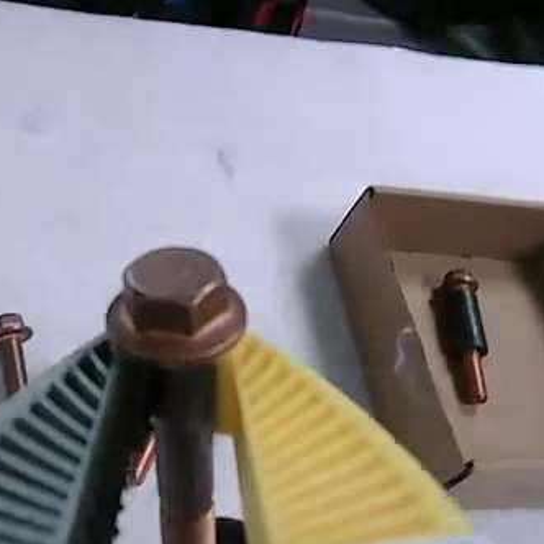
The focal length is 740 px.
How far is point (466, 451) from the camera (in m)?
0.354
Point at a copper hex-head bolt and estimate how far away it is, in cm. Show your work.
Location: (464, 338)
Endpoints: (453, 271), (475, 403)
Size in pixels = √((475 − 453)² + (403 − 271)²) = 134 px
Real size ≈ 7.0 cm
Distance from the camera = focal length × real size ÷ size in pixels = 740 × 7.0 ÷ 134 = 38.7 cm
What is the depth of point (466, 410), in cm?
37.0
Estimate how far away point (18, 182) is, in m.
0.364
